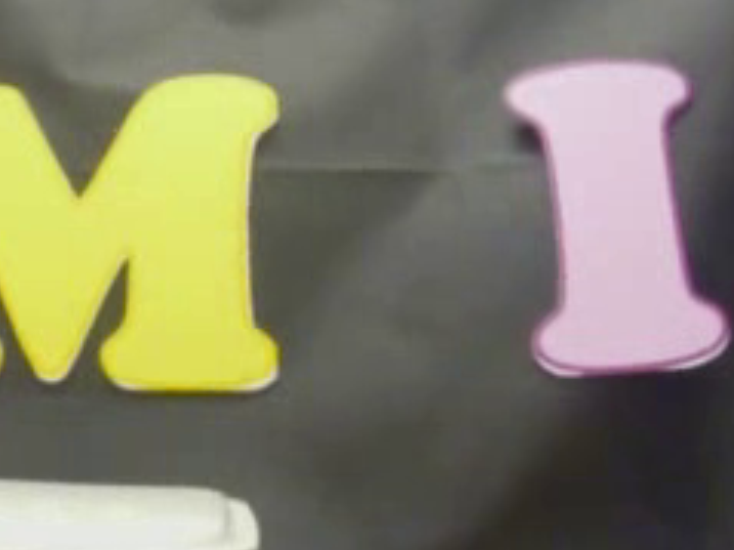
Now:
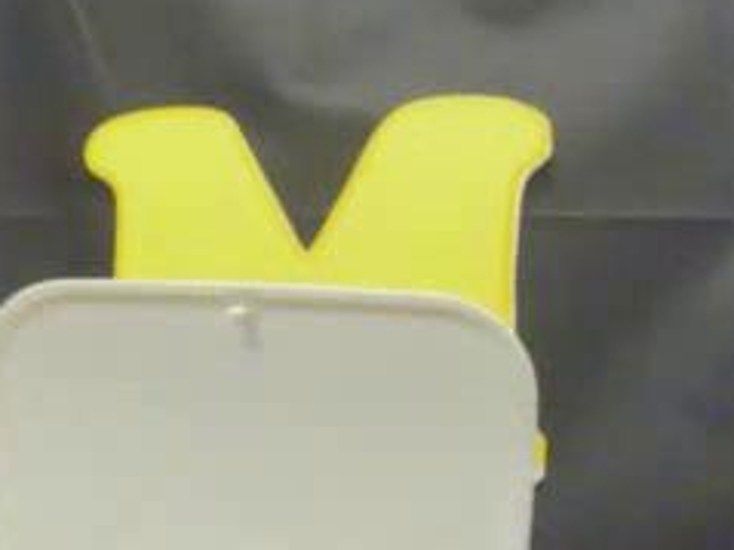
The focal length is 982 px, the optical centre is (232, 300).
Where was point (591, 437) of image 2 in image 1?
[311, 344]
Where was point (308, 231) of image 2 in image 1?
[80, 185]
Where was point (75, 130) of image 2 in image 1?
out of view
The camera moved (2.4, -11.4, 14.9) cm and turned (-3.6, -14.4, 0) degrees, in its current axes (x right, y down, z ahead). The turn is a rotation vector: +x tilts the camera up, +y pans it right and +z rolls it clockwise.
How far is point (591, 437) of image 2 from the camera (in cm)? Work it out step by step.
Match in image 1: (311, 344)
Lens distortion: too large to triangulate
Depth by eye ≈ 61.4 cm
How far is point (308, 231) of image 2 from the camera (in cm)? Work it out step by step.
Match in image 1: (80, 185)
Lens distortion: too large to triangulate
Depth by eye ≈ 70.1 cm
